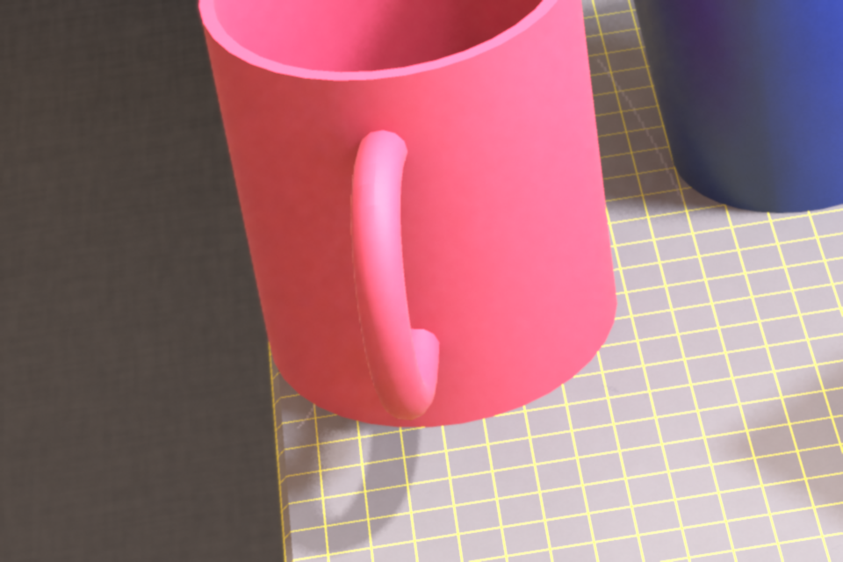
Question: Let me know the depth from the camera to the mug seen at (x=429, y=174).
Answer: approximately 63 cm

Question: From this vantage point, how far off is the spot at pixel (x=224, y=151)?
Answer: approximately 192 cm

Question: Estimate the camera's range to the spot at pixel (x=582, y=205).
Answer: approximately 66 cm

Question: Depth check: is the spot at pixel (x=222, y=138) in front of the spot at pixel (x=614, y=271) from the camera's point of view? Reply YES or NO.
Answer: NO

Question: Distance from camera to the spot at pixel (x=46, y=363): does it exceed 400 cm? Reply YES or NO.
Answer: NO

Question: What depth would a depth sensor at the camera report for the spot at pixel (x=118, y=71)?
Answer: approximately 201 cm

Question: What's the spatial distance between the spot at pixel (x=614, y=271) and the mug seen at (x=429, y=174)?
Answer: approximately 9 cm

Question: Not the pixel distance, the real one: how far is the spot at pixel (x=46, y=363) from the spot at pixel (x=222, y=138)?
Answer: approximately 23 cm

